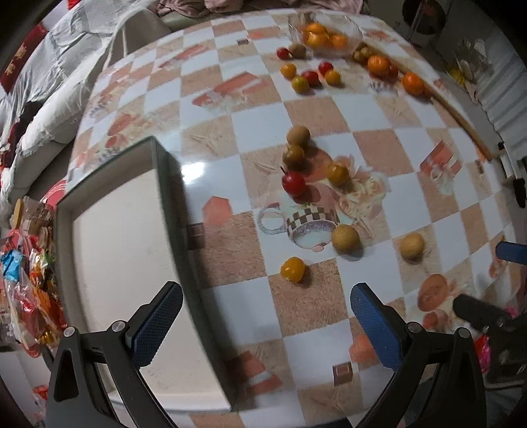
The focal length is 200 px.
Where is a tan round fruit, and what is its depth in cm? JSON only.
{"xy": [345, 236], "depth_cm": 16.3}
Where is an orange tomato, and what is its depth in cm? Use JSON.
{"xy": [410, 81], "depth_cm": 19.0}
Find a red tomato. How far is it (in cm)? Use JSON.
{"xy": [324, 67], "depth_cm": 20.8}
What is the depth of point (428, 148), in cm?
19.3
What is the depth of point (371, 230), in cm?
18.2
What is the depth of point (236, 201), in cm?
19.6
